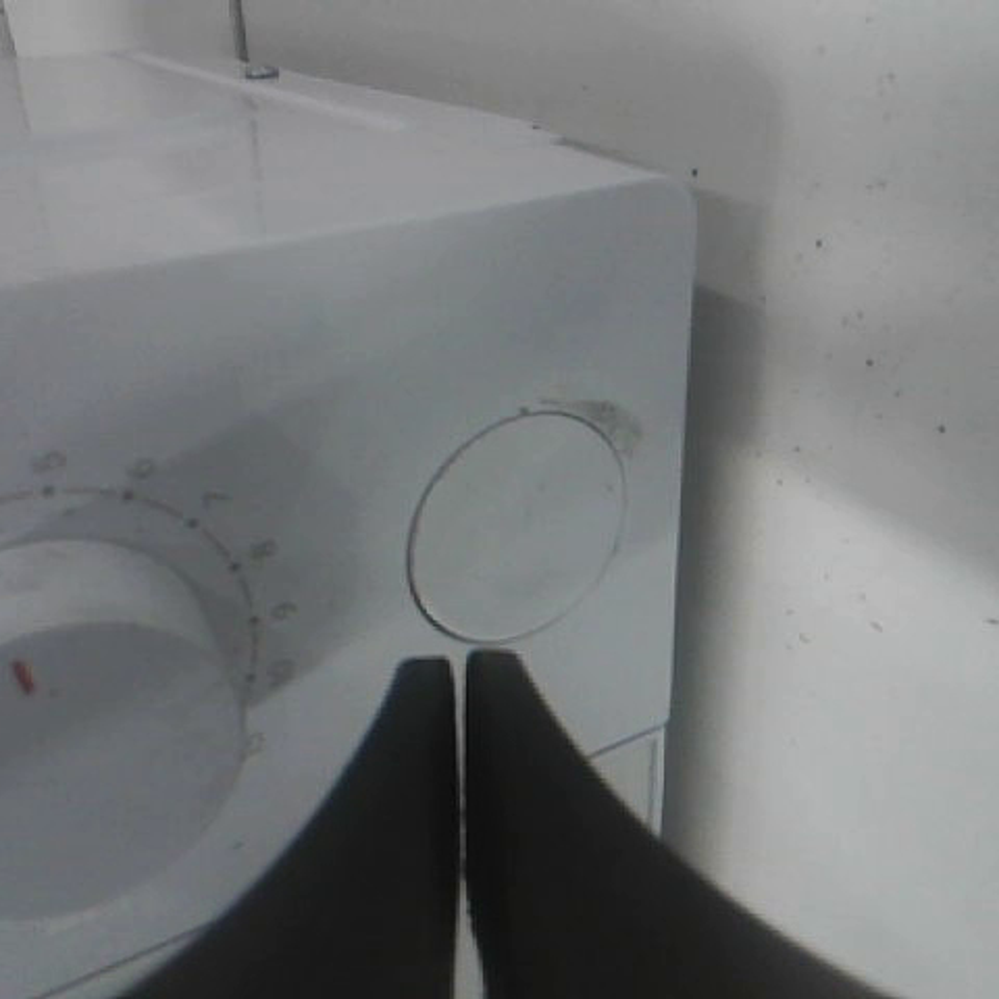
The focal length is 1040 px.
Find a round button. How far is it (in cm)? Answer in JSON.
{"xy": [517, 527], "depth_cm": 14.3}
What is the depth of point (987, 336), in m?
0.124
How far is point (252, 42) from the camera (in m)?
0.324
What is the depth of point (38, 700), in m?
0.102
